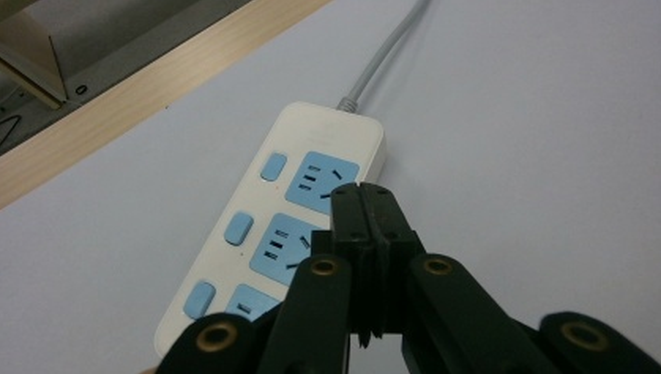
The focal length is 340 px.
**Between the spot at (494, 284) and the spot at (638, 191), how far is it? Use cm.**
Roughly 9.9cm in a straight line.

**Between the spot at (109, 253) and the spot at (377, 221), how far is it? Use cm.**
Roughly 22.7cm in a straight line.

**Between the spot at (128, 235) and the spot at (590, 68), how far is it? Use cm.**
Roughly 34.3cm in a straight line.

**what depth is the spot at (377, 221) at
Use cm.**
Approximately 9.0cm.

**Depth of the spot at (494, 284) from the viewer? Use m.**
The depth is 0.184m.

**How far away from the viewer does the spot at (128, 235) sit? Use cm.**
I'd say 24.2cm.

